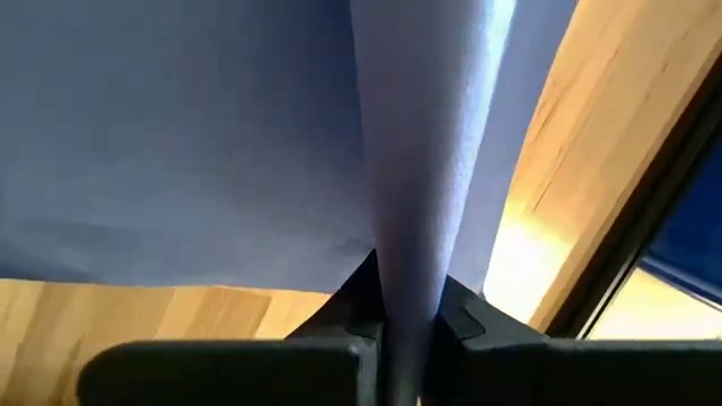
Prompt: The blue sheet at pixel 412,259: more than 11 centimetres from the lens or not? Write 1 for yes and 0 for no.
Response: 0

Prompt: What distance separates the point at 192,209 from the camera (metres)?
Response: 0.15 metres.

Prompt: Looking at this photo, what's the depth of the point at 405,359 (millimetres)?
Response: 70 millimetres.

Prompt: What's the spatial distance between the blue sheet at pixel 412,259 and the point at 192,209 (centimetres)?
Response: 12 centimetres.

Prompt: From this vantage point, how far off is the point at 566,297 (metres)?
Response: 0.29 metres.

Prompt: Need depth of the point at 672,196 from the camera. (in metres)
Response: 0.29 metres.

